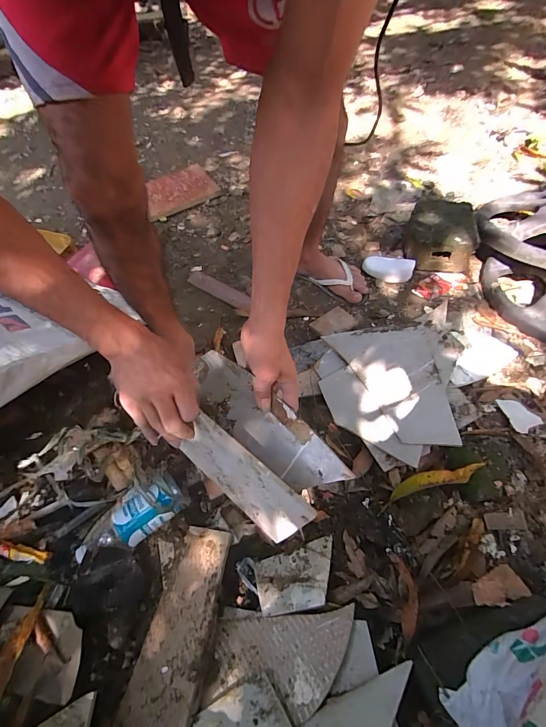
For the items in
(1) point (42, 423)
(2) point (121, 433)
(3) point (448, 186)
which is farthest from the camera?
(3) point (448, 186)

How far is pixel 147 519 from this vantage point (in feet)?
2.008

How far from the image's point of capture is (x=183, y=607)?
0.569 m

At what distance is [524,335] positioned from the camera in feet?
2.800

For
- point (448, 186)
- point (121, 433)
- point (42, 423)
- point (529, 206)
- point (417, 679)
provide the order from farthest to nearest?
point (448, 186) → point (529, 206) → point (42, 423) → point (121, 433) → point (417, 679)

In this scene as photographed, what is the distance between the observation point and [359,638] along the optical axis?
525 millimetres

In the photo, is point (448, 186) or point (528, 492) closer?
point (528, 492)

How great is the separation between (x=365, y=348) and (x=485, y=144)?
1.168 m

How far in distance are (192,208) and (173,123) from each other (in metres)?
0.699

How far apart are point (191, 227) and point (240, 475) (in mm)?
985

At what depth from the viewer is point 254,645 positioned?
53.5 centimetres

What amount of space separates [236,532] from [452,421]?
459 millimetres

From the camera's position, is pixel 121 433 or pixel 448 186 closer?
pixel 121 433

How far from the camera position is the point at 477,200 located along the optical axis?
1.191 metres

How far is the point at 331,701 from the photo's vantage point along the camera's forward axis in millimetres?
475

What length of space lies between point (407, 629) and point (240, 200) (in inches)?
49.83

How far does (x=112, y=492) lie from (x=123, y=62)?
0.688 metres

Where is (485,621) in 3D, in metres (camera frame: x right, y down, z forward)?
(0.314, 0.380, 0.513)

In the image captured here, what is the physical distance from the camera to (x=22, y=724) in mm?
481

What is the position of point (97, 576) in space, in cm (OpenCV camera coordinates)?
(-28.9, 35.1, 57.5)

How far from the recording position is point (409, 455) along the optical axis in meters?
0.666

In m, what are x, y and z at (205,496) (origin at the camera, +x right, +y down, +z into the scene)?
(-0.135, 0.268, 0.701)

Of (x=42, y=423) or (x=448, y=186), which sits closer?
(x=42, y=423)
